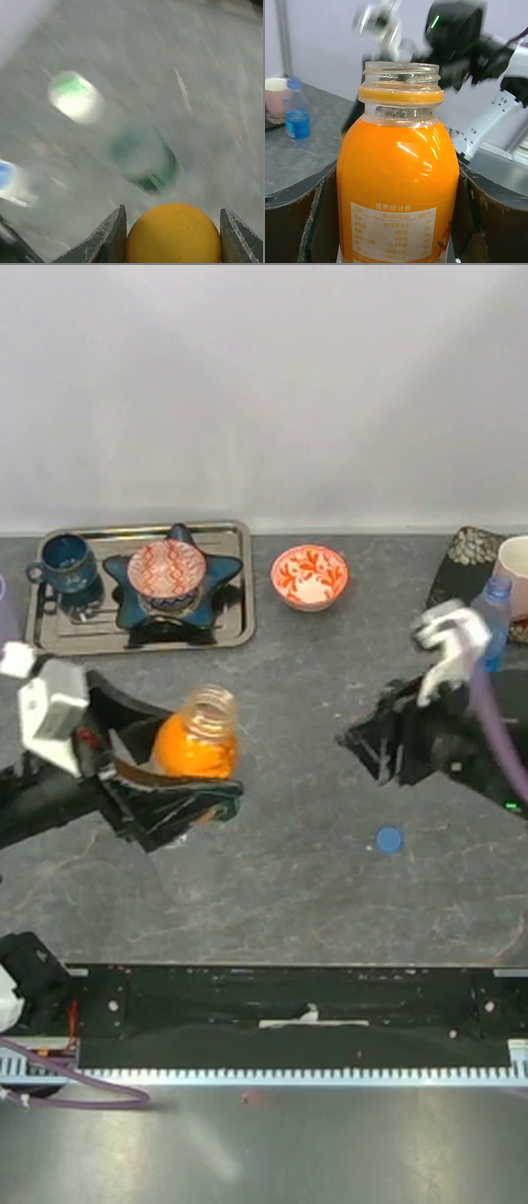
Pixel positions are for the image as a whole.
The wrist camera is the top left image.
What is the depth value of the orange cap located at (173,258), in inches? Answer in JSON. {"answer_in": 5.1}
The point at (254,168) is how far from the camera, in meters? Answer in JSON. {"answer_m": 0.435}
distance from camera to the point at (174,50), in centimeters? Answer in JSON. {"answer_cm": 56.8}
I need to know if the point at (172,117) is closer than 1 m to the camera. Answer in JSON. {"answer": true}
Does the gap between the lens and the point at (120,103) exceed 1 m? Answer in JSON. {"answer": false}
